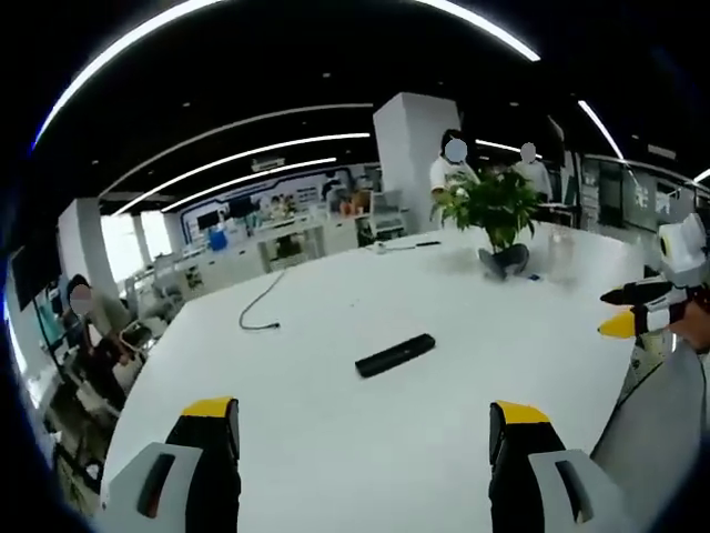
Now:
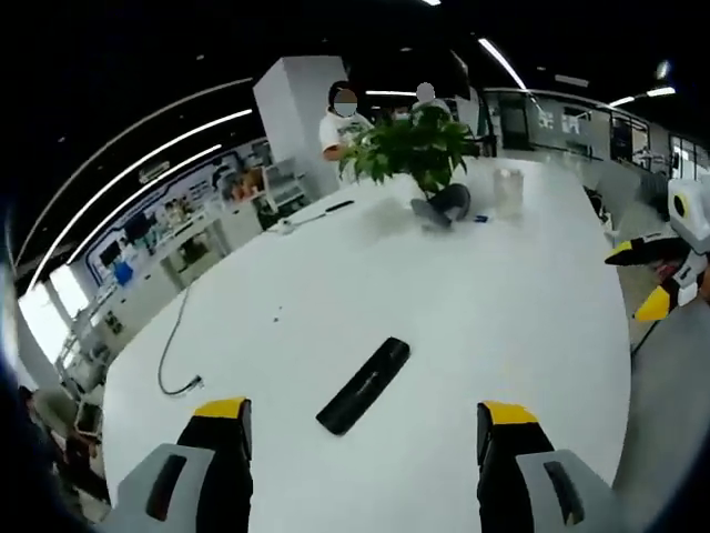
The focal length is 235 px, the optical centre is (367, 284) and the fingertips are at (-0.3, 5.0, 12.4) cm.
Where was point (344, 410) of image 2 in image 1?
[376, 365]
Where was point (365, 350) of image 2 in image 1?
[406, 338]
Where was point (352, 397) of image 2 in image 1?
[384, 359]
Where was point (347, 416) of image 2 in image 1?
[377, 369]
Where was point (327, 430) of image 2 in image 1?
[360, 372]
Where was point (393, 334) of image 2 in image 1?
[427, 333]
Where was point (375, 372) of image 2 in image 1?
[407, 350]
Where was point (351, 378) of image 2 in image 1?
[388, 348]
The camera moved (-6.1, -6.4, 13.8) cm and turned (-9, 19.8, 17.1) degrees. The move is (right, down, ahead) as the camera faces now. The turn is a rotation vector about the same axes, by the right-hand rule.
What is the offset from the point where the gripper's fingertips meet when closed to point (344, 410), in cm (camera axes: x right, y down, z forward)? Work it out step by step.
In image 1: (376, 365)
Lens distortion: too large to triangulate
Depth ≈ 24.9 cm
Right of the camera ≈ -2.7 cm
Down from the camera ≈ 14.8 cm
Offset = (right, down, depth) - fingertips = (-2.7, 14.8, 24.9) - (-0.3, 5.0, 12.4) = (-2.4, 9.8, 12.5) cm
Between the fingers? no
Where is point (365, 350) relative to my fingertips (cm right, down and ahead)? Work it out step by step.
In image 1: (406, 338)
Lens distortion: small
Without the rotation = (406, 338) rotated by (9, -19.8, -17.1) degrees = (333, 299)
Disparity in y = 299 - 350 = -51 px
Pixels from centre = 299 - 284 = 15 px
Depth = (focal length × move down - pixels from centre × move ahead) / disparity = (235 × (-6.4) - 15 × 13.8) / (-51) = (-1504 - 207) / (-51) = -1711 / (-51) = 33.5 cm
Right of the camera = (x - centre x) × depth / focal length = (365 - 367) × 33.5 / 235 = -0.3 cm
Down from the camera = (y - centre y) × depth / focal length = (350 - 284) × 33.5 / 235 = 9.4 cm
Offset = (right, down, depth) - fingertips = (-0.3, 9.4, 33.5) - (-0.3, 5.0, 12.4) = (0.0, 4.4, 21.1) cm
Between the fingers? no
